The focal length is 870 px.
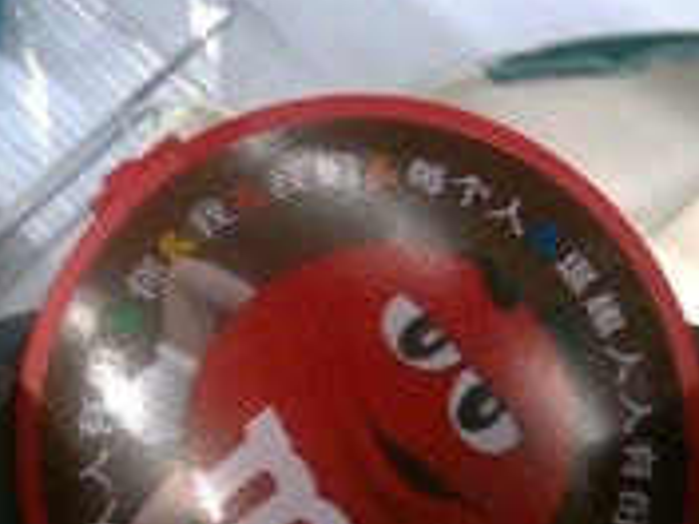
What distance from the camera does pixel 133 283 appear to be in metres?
0.081

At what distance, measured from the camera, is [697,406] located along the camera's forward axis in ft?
0.283

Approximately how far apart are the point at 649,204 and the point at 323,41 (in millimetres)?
141

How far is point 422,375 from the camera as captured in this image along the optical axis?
84 millimetres

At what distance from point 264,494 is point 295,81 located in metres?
0.238

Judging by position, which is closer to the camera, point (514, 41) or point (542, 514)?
point (542, 514)

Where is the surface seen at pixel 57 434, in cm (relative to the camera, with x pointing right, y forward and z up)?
(-2.8, 7.9, -1.7)

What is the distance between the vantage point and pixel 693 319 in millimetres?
267

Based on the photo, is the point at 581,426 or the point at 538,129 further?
the point at 538,129

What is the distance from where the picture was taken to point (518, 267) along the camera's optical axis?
85 mm

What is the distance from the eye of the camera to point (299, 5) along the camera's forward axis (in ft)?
1.022

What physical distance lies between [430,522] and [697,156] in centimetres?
14.9

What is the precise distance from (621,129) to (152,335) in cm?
14.6

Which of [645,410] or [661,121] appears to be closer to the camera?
[645,410]

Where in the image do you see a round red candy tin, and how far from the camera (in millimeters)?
[363, 438], 83 millimeters

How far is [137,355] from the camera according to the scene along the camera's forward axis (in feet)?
0.265

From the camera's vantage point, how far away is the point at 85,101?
289 mm

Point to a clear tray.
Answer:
(69, 53)

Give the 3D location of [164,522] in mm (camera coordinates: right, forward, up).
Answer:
(-18, 80, -25)
